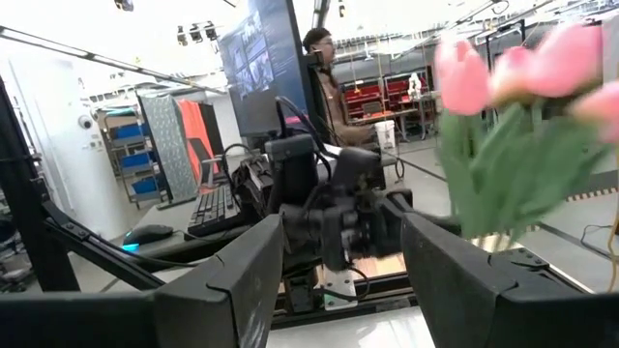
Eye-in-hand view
Quick one: how much further out is the surface at (108, 79) than the surface at (374, 204)? Give it in meters. Answer in a sentence. Answer: I'd say 3.95m.
Looking at this photo, what's the depth of the surface at (393, 31)? Give it in meters. Tell me briefly. Answer: Close to 4.55m.
Estimate the camera's range to the surface at (179, 80). Give it in meters. Tell me briefly. Answer: Somewhere near 4.57m.
Which object lies further away from the lens, the surface at (49, 22) or the surface at (54, 288)? Answer in a sentence. Answer: That would be the surface at (49, 22).
